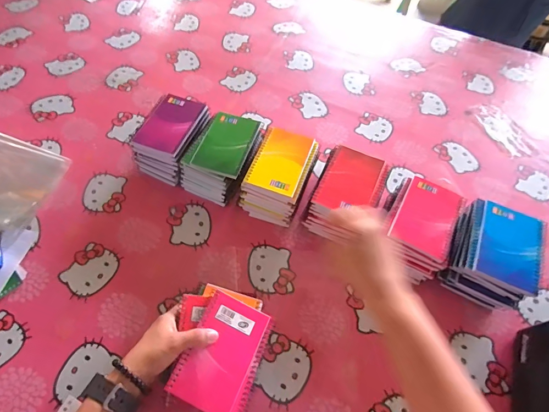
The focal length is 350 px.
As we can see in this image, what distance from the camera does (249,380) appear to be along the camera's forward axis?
0.422 metres

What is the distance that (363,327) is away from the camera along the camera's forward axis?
515 millimetres

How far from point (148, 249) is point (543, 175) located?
764 mm

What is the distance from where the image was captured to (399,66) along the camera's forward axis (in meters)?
0.868

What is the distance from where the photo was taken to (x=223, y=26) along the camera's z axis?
89.8 centimetres

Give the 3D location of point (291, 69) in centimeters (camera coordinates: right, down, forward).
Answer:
(3.9, -32.7, 83.1)

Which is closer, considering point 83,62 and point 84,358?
point 84,358

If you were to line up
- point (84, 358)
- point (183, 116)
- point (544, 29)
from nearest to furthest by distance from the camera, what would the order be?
point (84, 358), point (183, 116), point (544, 29)

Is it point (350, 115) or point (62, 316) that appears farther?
point (350, 115)

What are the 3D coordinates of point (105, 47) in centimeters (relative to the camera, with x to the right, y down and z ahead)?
(-40.3, -37.7, 79.7)

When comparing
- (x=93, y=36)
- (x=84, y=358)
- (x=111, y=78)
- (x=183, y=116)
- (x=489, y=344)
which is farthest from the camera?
(x=93, y=36)

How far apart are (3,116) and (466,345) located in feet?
2.995

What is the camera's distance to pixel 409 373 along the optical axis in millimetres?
331

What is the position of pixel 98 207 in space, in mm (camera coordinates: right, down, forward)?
(-301, 2, 569)

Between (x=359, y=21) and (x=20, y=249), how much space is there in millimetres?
1000

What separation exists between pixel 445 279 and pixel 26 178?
27.55 inches

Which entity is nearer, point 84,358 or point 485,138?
point 84,358

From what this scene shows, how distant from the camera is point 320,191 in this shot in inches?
21.29

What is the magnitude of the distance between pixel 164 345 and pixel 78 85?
0.609 metres

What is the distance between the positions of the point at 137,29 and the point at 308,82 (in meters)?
0.456

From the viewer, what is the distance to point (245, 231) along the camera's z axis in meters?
0.579

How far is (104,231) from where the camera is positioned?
0.549 m

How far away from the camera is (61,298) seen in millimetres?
482
